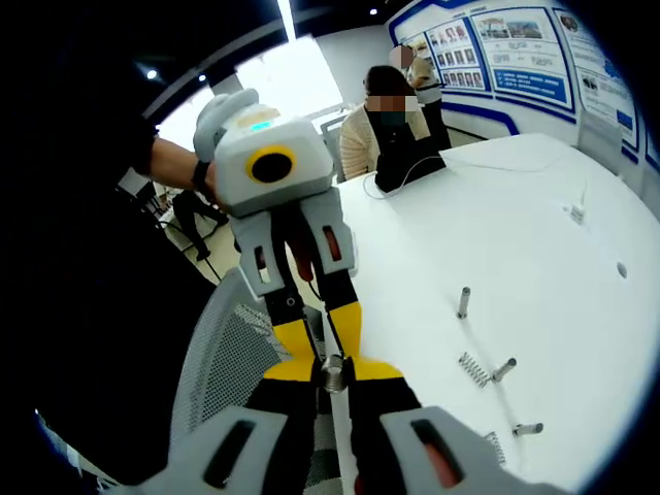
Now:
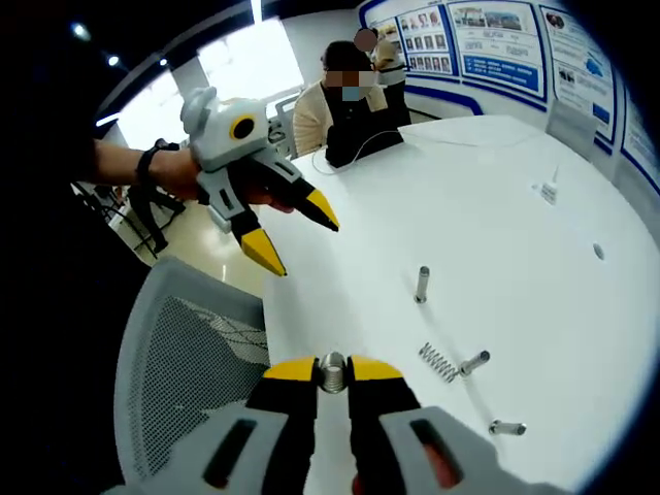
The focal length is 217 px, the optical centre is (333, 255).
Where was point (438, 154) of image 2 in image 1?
[478, 179]
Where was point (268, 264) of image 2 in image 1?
moved
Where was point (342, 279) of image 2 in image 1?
[395, 297]
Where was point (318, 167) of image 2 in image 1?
[368, 191]
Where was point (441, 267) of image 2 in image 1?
[480, 287]
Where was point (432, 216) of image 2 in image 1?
[473, 240]
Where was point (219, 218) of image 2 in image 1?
moved
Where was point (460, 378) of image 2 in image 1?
[491, 384]
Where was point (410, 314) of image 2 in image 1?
[452, 327]
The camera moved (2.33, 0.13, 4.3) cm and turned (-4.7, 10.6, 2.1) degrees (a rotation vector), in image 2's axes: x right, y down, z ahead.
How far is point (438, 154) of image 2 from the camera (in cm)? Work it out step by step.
Match in image 1: (478, 179)
Lens distortion: too large to triangulate
Estimated depth ≈ 45.9 cm
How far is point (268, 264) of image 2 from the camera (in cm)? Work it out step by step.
Match in image 1: it moved, so can't triangulate
Estimated depth ≈ 17.2 cm
